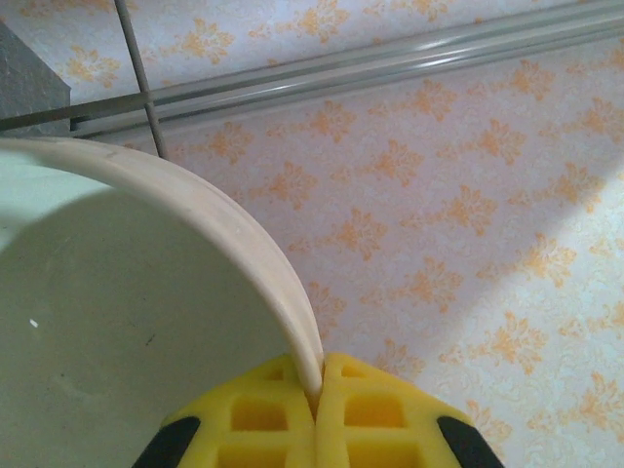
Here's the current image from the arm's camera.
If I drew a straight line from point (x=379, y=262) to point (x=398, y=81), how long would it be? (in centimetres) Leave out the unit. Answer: 22.8
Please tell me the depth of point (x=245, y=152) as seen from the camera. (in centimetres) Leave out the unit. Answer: 44.9
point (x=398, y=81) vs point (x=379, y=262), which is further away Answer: point (x=398, y=81)
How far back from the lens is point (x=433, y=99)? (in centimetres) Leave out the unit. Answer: 45.6
